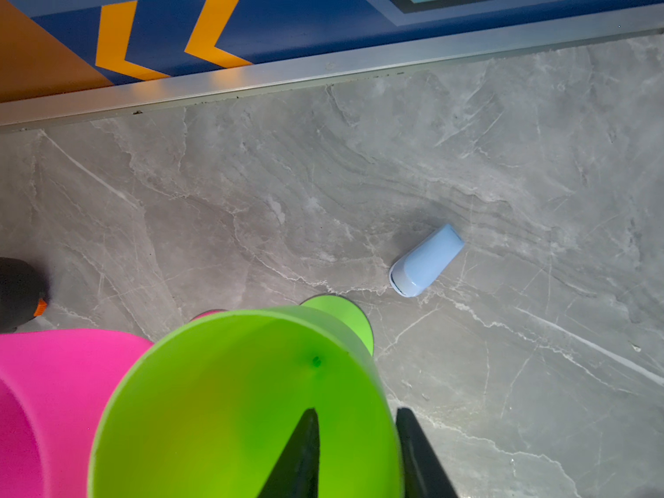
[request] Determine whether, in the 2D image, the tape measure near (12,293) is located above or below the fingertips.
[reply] Above
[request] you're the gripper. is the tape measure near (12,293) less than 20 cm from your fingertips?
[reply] No
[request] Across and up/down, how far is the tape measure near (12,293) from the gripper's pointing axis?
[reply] 26.9 cm left / 3.7 cm down
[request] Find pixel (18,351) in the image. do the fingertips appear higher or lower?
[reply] Lower
